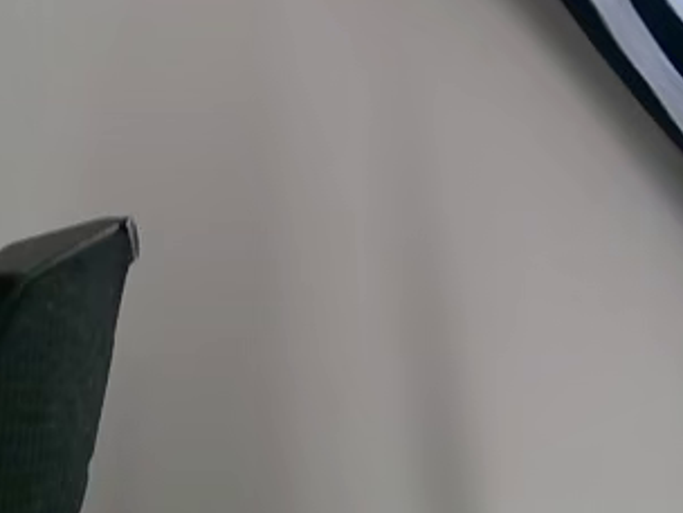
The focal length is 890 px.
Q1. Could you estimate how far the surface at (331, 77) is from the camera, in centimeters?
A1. 27.6 cm.

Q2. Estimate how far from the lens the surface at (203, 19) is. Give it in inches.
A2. 11.5 in.

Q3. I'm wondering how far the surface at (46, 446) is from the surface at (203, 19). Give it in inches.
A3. 9.2 in.

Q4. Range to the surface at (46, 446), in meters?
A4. 0.078 m.

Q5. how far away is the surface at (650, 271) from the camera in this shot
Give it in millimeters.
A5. 237 mm.

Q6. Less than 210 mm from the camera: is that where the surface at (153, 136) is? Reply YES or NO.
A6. NO.

